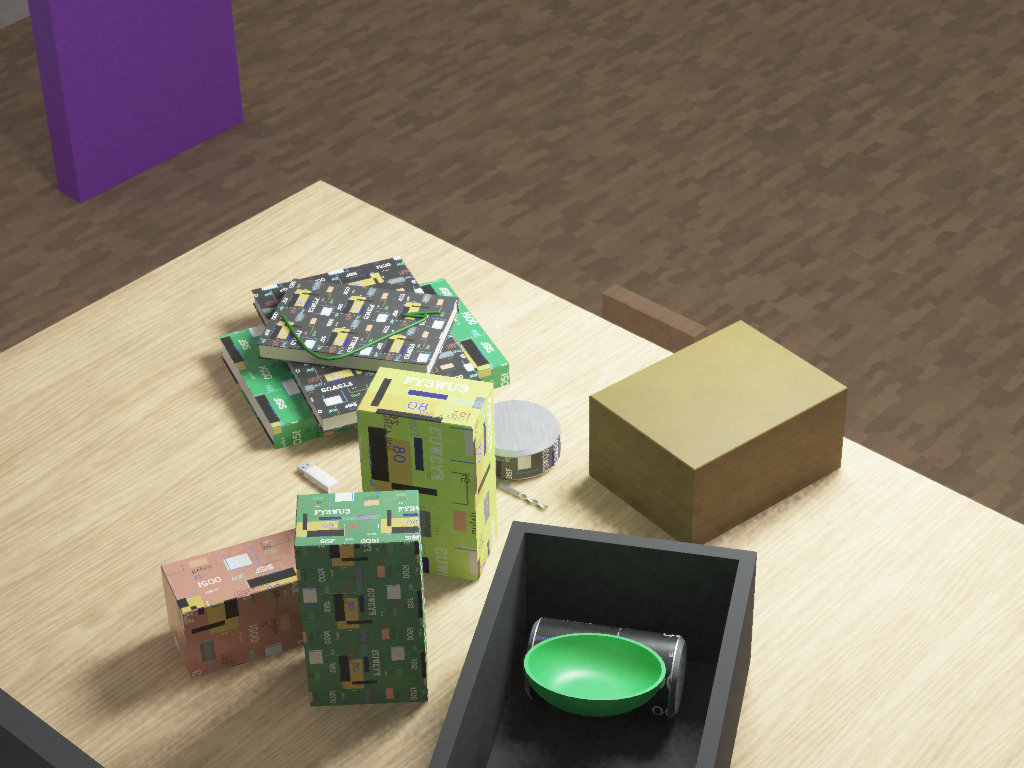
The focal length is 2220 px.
In this image, is the spot at (480, 522) over 1.1 metres away from the camera? Yes or no?
yes
how far apart the box at (435, 460) and the plug at (318, 477)
Roughly is fine.
0.2 metres
i need the depth for the box at (435, 460)
Roughly is fine.
1.9 metres
Estimate the camera's range to the plug at (318, 477). Roughly is fine.
2.0 metres
how far apart the spot at (653, 590) and the spot at (480, 522)
Roughly is fine.
0.2 metres
What is the depth value of the spot at (635, 761)? Roughly is fine.
1.7 metres
Please give distance of the spot at (635, 761) from the spot at (329, 498). Roughly is fine.
0.3 metres
Of the two, the spot at (329, 498) and the spot at (190, 356), which is closest to the camera?
the spot at (329, 498)
